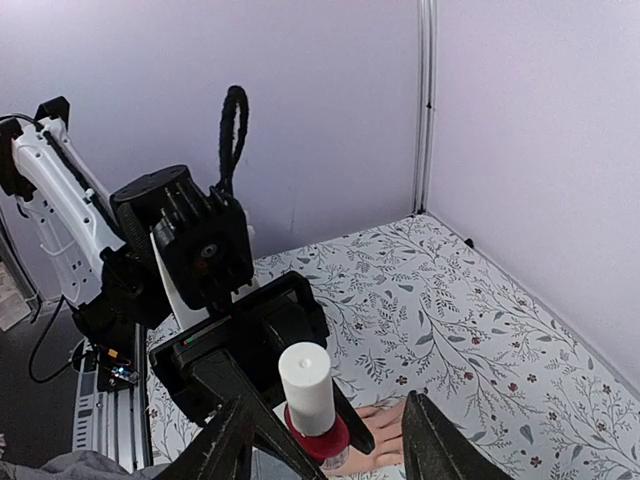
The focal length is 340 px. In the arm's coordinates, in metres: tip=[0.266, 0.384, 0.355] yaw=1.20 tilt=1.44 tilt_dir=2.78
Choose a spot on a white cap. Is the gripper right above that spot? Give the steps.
White cap: pixel (305, 362)
Spot straight below the gripper: (325, 412)
Error right in the picture: about -0.004 m
Error up in the picture: about 0.007 m
Picture right, in the arm's axes = (cos(yaw), sin(yaw)) = (cos(1.20), sin(1.20)) = (0.362, 0.932)
Picture up, in the arm's axes = (-sin(yaw), cos(yaw)) = (-0.932, 0.362)
Move = error right * picture right + error up * picture up = -0.004 * (0.362, 0.932) + 0.007 * (-0.932, 0.362) = (-0.008, -0.001) m
Target = tip + move = (0.266, 0.384) + (-0.008, -0.001) = (0.258, 0.383) m
Distance to move = sqrt((-0.008)^2 + (-0.001)^2) = 0.008 m
Lined up (within 0.02 m)? 0.008 < 0.02, so yes
